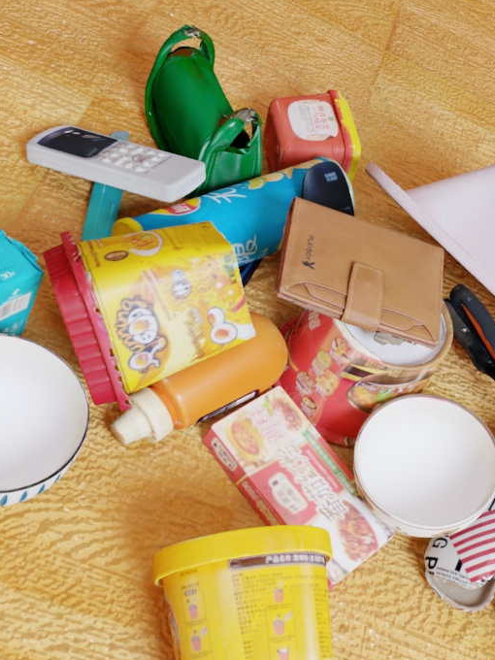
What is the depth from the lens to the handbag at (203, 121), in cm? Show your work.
Opposite edges: (170, 36), (257, 176)
Physical span across the line of sight: about 14.9 cm
Apparent span = sqrt((257 - 170)^2 + (176 - 36)^2) = 165 px
Focal length: about 890 px
Depth = focal length * physical span / apparent span = 890 * 14.9 / 165 = 80.4 cm
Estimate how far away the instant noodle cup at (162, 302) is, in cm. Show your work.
Opposite edges: (64, 323), (238, 267)
Physical span across the line of sight: about 13.3 cm
Apparent span = sqrt((238 - 64)^2 + (323 - 267)^2) = 183 px
Depth = focal length * physical span / apparent span = 890 * 13.3 / 183 = 64.7 cm
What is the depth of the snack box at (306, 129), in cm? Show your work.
Opposite edges: (265, 140), (359, 140)
Physical span across the line of sight: about 9.3 cm
Apparent span = 359 - 265 = 94 px
Depth = focal length * physical span / apparent span = 890 * 9.3 / 94 = 88.1 cm
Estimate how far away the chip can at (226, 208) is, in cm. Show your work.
Opposite edges: (111, 234), (340, 165)
Physical span across the line of sight: about 20.7 cm
Apparent span = sqrt((340 - 111)^2 + (234 - 165)^2) = 239 px
Depth = focal length * physical span / apparent span = 890 * 20.7 / 239 = 77.1 cm
